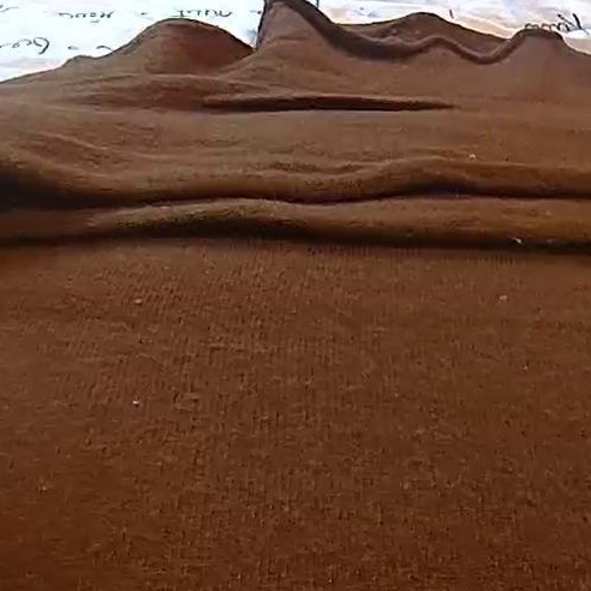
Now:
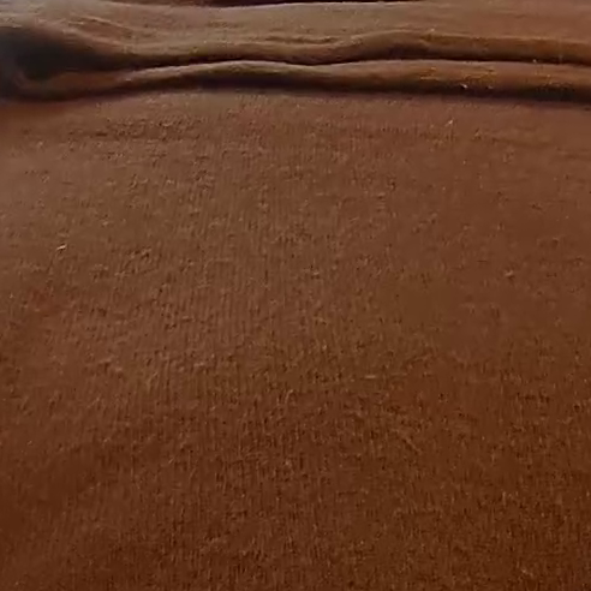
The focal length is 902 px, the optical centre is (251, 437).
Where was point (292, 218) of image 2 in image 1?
[303, 466]
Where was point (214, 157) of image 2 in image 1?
[199, 356]
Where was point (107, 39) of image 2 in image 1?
[69, 165]
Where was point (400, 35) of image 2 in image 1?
[434, 163]
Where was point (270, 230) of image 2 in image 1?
[274, 488]
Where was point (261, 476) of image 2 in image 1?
out of view
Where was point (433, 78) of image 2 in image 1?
[477, 227]
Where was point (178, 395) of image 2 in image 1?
out of view
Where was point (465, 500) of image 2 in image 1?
out of view
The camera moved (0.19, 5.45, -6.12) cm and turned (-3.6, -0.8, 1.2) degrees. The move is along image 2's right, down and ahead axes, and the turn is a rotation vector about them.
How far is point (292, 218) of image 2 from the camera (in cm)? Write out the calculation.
Same point in image 1: (303, 466)
Lens distortion: small
Corrected for the turn = (303, 466) rotated by (3.6, 0.8, -1.2) degrees = (316, 408)
Parallax in y = 408 − 218 = 190 px
Pixels from centre = 408 − 437 = -29 px
Depth = (focal length × move down − pixels from centre × move ahead) ÷ parallax = (902 × 5.45 − (-29) × (-6.12)) ÷ 190 = (4915.9 − 177.48) ÷ 190 = 4738.42 ÷ 190 = 24.9 cm
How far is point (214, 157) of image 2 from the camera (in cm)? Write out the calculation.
Same point in image 1: (199, 356)
Lens distortion: too large to triangulate
Depth ≈ 26.9 cm
